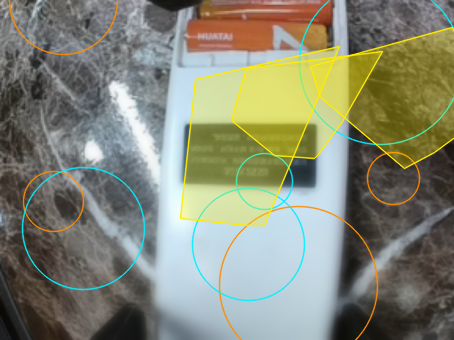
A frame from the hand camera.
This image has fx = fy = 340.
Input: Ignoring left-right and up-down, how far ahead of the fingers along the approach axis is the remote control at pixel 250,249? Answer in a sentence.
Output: Depth-wise, along the approach, the remote control at pixel 250,249 lies in front of the fingers by 0.005 m.
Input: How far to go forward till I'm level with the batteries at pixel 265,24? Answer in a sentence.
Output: Counting only the direction the gripper points, the batteries at pixel 265,24 are ahead of the jaw tips by 0.041 m.
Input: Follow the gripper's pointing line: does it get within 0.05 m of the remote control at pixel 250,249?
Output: yes
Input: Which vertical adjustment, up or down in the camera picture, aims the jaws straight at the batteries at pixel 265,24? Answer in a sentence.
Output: Seen from the hand camera, aiming at the batteries at pixel 265,24 calls for a shift up.
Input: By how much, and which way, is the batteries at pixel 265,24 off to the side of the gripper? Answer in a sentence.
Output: The lateral move that lines the hand up with the batteries at pixel 265,24 is 0.007 m to the right.
